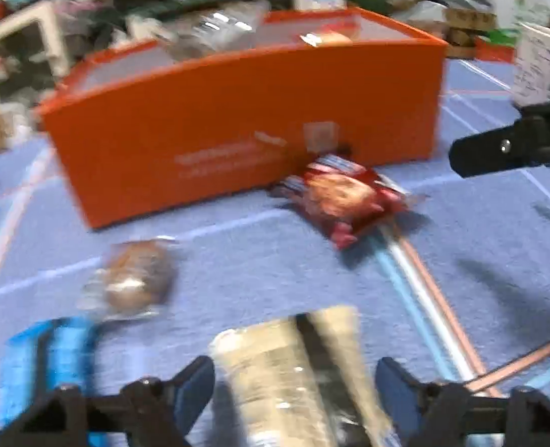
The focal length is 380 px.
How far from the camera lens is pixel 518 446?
1.96 inches

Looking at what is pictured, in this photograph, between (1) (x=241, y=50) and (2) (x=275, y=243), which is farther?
(1) (x=241, y=50)

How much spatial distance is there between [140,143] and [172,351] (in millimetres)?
133

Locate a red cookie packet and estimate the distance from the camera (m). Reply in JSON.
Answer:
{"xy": [341, 200], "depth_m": 0.209}

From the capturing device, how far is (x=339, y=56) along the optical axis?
21.9 centimetres

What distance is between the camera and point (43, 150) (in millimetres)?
419

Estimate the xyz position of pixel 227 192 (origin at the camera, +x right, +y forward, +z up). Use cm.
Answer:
(-3.4, 27.0, 2.3)

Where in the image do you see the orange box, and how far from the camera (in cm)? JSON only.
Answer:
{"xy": [238, 139], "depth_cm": 24.4}

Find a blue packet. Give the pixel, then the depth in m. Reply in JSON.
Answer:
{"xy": [51, 366], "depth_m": 0.151}

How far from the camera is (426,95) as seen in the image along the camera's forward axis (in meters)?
0.248

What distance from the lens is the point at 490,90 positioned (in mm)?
420

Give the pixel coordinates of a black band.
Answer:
(323,366)

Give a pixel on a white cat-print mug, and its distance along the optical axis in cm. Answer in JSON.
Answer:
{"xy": [546, 63], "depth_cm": 30.1}

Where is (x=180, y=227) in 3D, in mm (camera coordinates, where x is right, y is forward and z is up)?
(-64, 253, -2)

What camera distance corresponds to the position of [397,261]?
8.17 inches

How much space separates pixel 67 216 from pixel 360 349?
0.260 m

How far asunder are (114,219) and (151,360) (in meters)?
0.125

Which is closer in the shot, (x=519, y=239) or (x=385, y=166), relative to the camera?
(x=519, y=239)

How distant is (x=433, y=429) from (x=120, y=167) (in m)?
0.235

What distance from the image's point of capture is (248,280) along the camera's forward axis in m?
0.209

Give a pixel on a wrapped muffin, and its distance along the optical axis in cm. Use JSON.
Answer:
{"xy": [129, 280], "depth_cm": 18.5}

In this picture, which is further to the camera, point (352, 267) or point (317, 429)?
point (352, 267)

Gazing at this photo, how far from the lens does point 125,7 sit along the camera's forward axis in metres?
1.384
